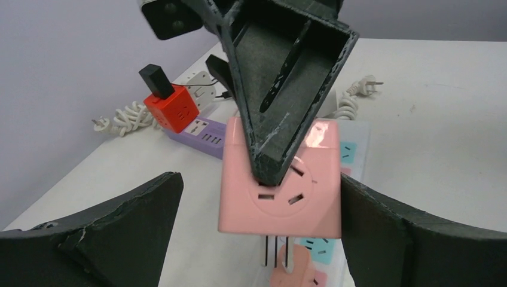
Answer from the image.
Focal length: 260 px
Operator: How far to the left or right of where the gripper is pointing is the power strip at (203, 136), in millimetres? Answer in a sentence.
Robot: The horizontal offset in the image from the tool tip to the power strip at (203, 136) is 74 millimetres to the left.
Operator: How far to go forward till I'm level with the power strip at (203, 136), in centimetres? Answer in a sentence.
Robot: Depth-wise, along the approach, the power strip at (203, 136) lies in front of the fingers by 20.4 centimetres.
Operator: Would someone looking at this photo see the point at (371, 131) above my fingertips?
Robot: Yes.
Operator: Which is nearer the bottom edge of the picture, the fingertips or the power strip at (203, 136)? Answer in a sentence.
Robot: The fingertips are nearer the bottom of the picture than the power strip at (203, 136).
